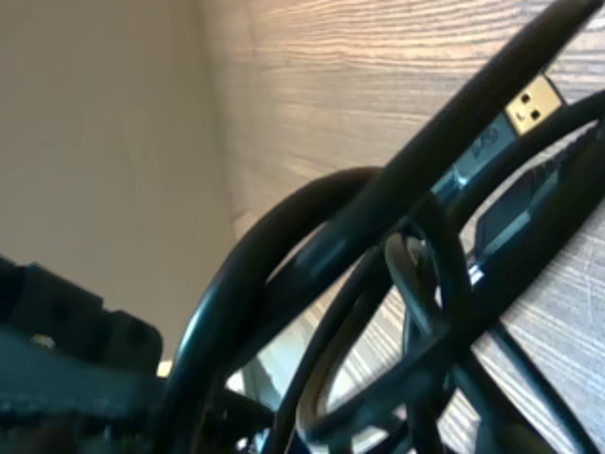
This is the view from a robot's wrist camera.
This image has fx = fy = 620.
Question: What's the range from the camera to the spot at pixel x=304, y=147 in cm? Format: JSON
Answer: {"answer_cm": 45.3}

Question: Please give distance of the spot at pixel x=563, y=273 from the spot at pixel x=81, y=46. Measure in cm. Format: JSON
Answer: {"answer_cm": 65.6}

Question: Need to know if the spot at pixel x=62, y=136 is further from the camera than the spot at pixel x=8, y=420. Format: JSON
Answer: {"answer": true}

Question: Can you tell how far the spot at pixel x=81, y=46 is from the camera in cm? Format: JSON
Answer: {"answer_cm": 71.6}

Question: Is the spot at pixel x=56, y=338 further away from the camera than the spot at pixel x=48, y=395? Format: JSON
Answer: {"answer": true}

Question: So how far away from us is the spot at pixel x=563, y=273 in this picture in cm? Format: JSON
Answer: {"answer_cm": 20.8}

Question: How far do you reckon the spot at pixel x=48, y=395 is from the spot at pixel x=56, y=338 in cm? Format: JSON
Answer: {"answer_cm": 6.1}

